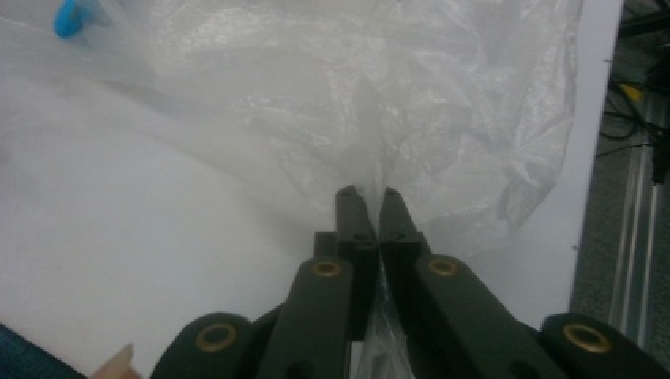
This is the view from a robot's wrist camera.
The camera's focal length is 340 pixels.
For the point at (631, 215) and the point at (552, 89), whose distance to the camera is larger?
the point at (631, 215)
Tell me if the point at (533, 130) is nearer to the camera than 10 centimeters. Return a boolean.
false
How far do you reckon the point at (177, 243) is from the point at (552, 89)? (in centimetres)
around 20 centimeters
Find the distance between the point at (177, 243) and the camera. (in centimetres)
around 14 centimeters
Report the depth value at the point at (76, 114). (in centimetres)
around 16 centimeters
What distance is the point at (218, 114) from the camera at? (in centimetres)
around 16 centimeters
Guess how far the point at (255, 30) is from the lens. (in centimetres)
around 18 centimeters
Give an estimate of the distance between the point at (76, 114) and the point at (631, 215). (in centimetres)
around 121 centimeters
